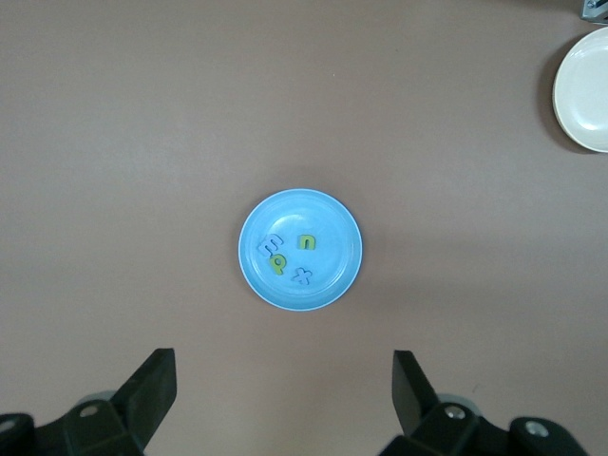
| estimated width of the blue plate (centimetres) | 19.8 |
